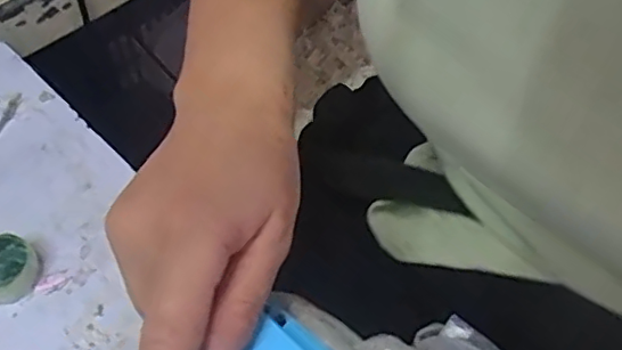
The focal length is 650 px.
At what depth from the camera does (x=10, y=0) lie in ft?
1.529

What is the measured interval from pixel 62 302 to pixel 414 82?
8.18 inches

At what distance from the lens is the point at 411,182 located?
391 millimetres

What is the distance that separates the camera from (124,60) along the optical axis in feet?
3.234

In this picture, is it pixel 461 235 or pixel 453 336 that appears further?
pixel 461 235

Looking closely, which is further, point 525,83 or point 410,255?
point 410,255

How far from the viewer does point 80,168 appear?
0.387 metres

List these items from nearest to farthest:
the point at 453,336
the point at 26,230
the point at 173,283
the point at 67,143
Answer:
1. the point at 173,283
2. the point at 453,336
3. the point at 26,230
4. the point at 67,143

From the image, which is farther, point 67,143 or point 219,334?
point 67,143

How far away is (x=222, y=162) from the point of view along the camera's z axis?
251 mm

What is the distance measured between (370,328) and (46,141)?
228 mm

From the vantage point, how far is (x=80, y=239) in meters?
0.355

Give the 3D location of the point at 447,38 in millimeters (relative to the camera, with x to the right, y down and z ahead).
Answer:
(53, -53, 248)

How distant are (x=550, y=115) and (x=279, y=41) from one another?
12.8cm

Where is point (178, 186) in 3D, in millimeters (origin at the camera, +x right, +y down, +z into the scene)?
(-50, 4, 243)

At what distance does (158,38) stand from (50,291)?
613mm

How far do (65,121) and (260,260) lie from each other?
217mm

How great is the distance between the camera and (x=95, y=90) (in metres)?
0.957

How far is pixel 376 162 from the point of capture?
1.333 feet

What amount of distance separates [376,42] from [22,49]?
1.059 ft

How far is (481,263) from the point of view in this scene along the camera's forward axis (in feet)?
1.189

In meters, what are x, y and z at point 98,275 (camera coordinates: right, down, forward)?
(-0.110, 0.051, 0.339)

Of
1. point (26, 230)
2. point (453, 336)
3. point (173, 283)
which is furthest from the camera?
point (26, 230)
